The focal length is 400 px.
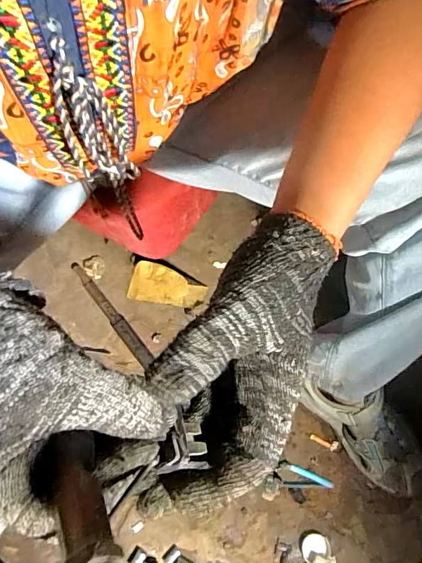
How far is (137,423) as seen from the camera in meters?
0.189

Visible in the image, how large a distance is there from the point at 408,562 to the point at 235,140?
2.122ft

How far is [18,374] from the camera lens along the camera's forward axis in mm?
172

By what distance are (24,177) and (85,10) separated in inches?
9.44

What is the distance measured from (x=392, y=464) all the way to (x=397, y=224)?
1.375ft

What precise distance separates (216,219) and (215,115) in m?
0.377

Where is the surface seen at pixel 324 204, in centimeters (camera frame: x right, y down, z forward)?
(6.9, -4.6, 24.2)

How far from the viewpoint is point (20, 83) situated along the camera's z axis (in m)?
0.240

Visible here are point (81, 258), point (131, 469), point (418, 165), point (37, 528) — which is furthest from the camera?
point (81, 258)

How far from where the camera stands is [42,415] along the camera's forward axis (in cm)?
17.2

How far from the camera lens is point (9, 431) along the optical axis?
0.165 meters

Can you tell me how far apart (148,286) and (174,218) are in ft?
0.579

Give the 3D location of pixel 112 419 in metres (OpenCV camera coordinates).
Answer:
(-0.045, 0.063, 0.184)

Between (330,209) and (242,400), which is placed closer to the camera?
(242,400)

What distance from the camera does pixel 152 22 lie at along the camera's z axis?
8.85 inches

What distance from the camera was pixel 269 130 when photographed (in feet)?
1.242

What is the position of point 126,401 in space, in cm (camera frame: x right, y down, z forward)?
(-3.9, 5.6, 18.7)

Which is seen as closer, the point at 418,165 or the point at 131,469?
the point at 131,469

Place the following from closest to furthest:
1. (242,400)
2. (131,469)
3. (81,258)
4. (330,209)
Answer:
(131,469)
(242,400)
(330,209)
(81,258)

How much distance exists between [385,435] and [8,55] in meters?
0.609

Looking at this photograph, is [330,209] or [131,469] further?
[330,209]

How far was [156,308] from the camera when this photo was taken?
0.726 metres

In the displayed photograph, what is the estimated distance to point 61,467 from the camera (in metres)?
0.172
